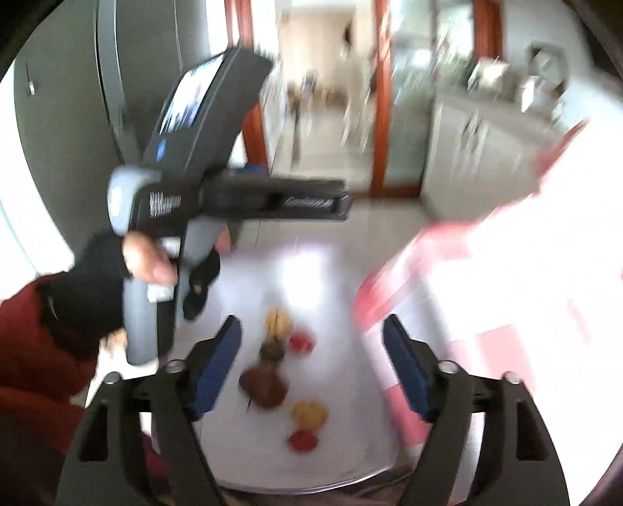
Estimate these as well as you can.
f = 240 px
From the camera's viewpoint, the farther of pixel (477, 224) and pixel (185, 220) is pixel (477, 224).
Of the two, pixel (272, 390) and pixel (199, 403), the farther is pixel (272, 390).
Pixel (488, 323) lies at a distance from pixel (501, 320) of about 1.5 cm.
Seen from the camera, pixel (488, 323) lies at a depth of 13.1 cm.
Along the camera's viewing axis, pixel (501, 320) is 13.1 cm out.
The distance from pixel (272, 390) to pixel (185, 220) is 25.9 cm.
